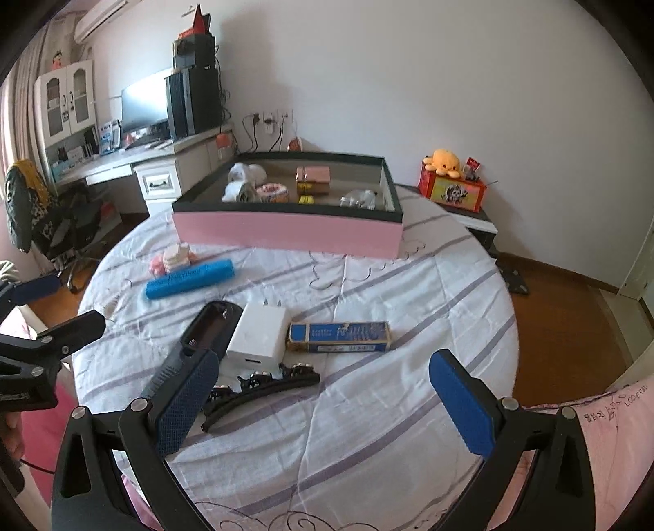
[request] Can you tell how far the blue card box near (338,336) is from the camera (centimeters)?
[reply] 18.8
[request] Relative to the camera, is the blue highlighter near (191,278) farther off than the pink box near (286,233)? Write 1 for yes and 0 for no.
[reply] 0
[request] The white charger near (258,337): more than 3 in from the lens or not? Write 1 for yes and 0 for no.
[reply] 1
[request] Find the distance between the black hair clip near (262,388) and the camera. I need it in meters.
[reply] 0.158
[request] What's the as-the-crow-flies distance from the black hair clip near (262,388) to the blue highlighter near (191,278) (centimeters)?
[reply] 13.9
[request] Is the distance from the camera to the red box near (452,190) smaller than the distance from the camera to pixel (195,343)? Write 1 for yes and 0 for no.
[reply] 0
